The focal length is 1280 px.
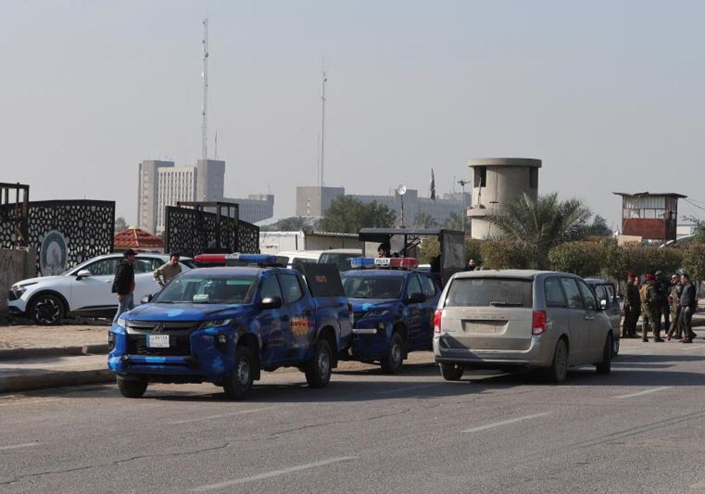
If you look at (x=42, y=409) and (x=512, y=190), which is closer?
(x=42, y=409)

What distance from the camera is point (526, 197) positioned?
185 feet

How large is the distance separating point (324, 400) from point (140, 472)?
6746 mm

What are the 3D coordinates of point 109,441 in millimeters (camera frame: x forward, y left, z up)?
(12219, 2318, -1853)

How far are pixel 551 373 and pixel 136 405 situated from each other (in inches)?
267

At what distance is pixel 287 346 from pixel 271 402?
1456 mm

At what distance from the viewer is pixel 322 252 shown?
36062 millimetres

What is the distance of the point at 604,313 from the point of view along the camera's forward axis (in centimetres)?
2230

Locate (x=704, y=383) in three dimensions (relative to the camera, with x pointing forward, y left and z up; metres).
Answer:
(19.89, -5.46, -2.12)

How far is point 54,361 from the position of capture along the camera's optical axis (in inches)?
835

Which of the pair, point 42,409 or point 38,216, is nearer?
point 42,409

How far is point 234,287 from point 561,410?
4.79 metres

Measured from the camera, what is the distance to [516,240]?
181 feet

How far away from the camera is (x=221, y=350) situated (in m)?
16.1

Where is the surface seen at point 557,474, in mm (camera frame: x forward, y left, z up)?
(10344, -1654, -1839)

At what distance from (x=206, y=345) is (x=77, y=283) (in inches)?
555

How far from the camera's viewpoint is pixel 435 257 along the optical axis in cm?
3086

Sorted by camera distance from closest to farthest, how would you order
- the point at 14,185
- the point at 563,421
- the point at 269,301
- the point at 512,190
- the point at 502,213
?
1. the point at 563,421
2. the point at 269,301
3. the point at 14,185
4. the point at 502,213
5. the point at 512,190

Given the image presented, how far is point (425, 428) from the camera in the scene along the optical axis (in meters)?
13.6

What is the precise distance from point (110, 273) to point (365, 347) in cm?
1032

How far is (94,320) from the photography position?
30234 mm

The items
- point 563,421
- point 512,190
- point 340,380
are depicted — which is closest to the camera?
point 563,421

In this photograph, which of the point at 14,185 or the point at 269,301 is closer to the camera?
the point at 269,301
